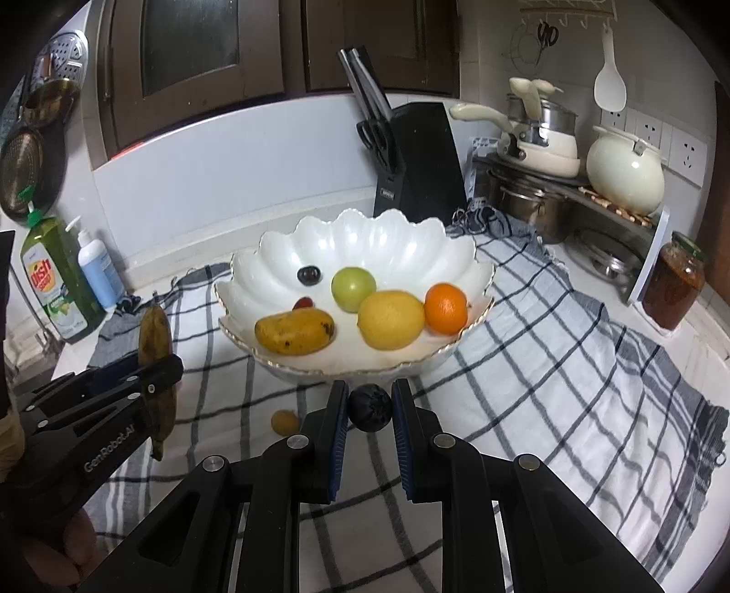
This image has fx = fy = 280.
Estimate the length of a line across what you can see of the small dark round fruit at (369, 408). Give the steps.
Physical span ≈ 2.1 cm
Edges: (369, 383), (369, 432)
Span in pixels = 432 - 383 = 49 px
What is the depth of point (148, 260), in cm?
39.6
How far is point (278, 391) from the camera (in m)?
0.246
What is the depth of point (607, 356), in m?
0.239
